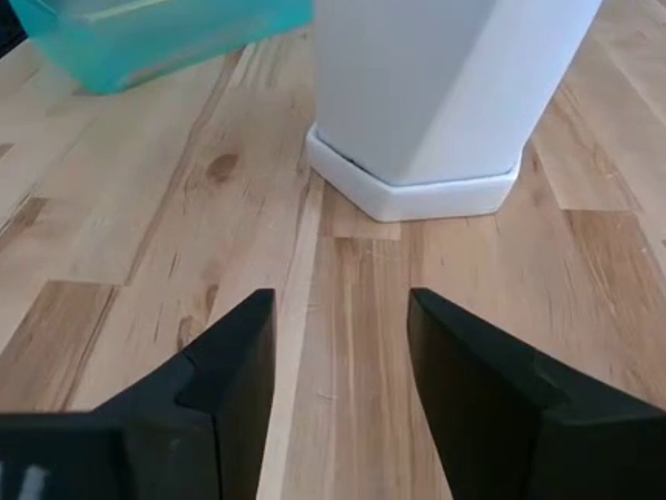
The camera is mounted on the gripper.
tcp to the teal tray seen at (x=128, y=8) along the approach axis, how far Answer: 303 mm
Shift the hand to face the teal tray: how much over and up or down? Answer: 139 mm left / 75 mm up
